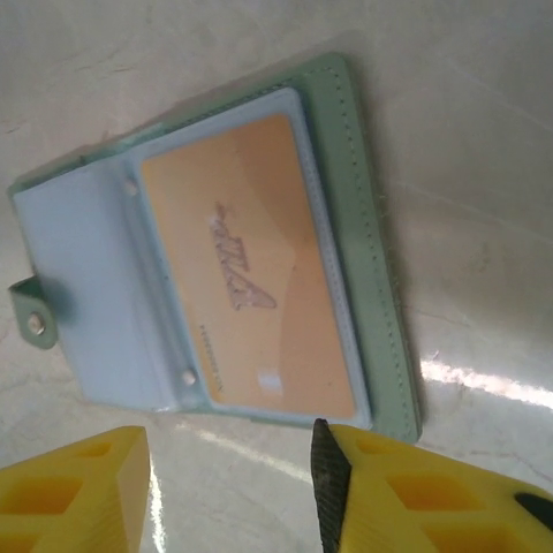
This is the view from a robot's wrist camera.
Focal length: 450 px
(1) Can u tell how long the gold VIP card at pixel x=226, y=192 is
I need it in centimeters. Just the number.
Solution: 8.6
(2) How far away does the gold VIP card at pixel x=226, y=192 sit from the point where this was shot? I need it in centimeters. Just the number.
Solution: 12.9
